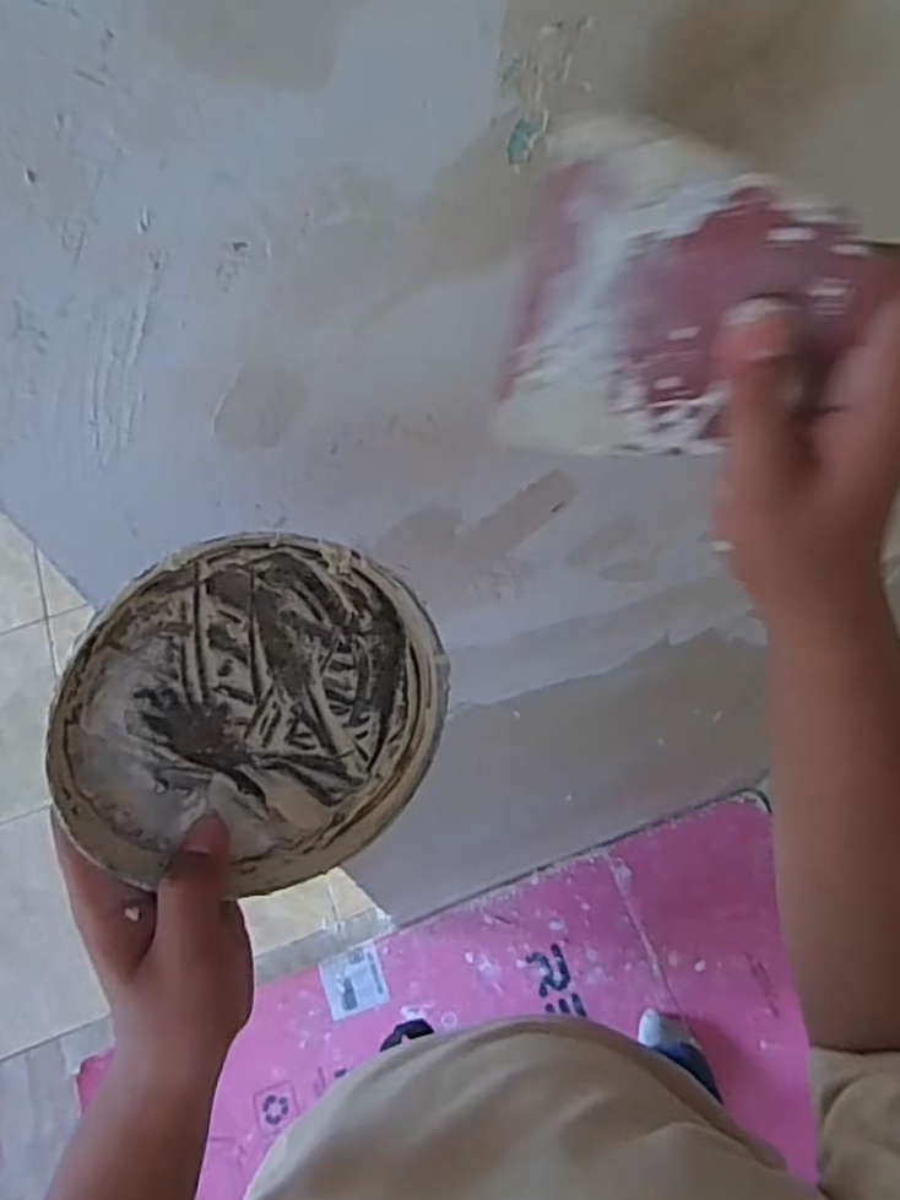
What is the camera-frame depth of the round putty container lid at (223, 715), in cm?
33.0
